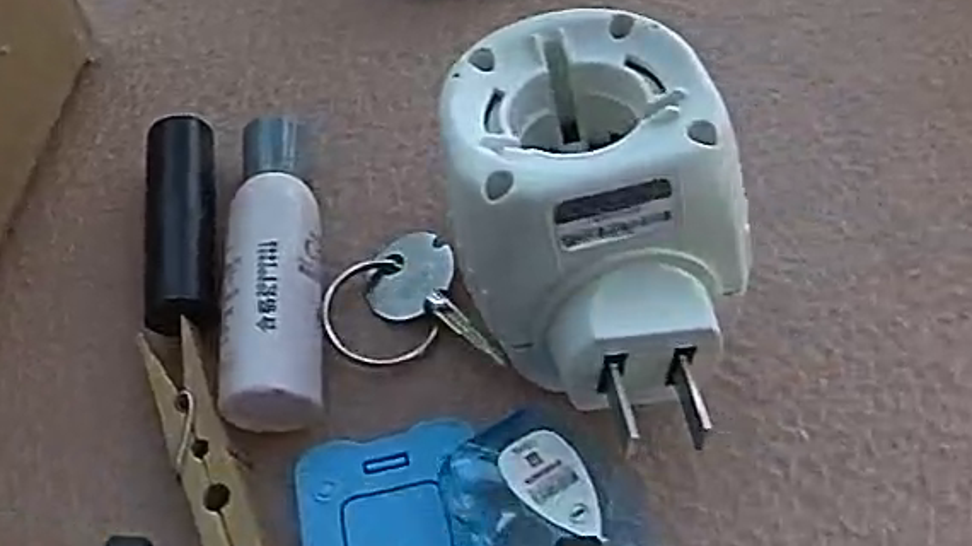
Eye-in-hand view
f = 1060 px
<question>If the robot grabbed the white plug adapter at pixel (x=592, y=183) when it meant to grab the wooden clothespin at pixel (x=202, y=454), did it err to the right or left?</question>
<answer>right</answer>
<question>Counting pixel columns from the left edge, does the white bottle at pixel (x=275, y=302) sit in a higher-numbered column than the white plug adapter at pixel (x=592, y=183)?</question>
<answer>no</answer>
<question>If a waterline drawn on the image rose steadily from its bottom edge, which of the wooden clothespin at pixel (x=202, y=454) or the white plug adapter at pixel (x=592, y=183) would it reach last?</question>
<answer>the white plug adapter</answer>
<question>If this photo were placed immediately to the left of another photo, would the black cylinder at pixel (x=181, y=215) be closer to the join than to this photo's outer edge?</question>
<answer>no</answer>
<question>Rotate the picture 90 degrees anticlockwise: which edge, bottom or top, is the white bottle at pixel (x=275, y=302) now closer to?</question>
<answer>bottom</answer>
